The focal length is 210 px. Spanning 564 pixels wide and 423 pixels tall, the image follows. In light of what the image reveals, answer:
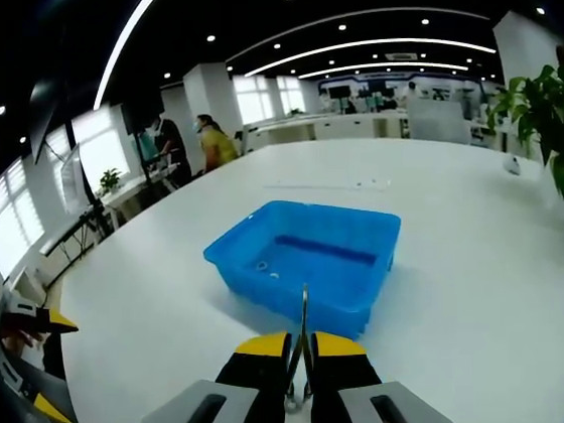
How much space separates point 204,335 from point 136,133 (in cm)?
190.7

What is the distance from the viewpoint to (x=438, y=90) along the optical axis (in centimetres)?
324.7

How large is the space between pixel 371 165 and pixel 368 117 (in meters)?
1.997

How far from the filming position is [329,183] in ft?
1.441

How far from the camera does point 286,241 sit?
0.278 m

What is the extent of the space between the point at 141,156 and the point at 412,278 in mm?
1954

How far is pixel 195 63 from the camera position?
10.626 feet

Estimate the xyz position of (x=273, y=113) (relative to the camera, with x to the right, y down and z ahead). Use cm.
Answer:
(-26.6, -264.3, 530.2)

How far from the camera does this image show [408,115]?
1.137 m

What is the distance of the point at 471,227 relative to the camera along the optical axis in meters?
0.207

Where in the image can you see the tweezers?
(303, 315)

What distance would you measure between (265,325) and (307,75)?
20.857ft

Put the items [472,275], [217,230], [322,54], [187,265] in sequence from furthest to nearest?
[322,54] > [217,230] > [187,265] > [472,275]

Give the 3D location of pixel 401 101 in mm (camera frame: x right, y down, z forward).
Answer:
(2520, -2486, 3670)

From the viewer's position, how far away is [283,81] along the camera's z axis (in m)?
5.192

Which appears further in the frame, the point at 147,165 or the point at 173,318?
the point at 147,165

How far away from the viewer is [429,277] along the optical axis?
168 mm

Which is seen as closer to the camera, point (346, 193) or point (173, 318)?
point (173, 318)
